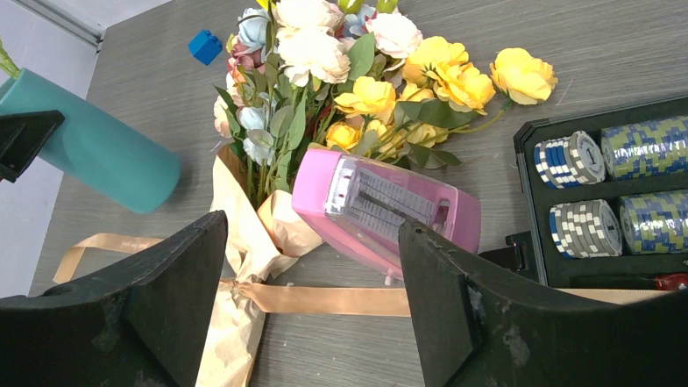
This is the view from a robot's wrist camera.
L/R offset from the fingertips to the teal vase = Left by 0.259 m.
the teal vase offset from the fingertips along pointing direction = 0.225 m.
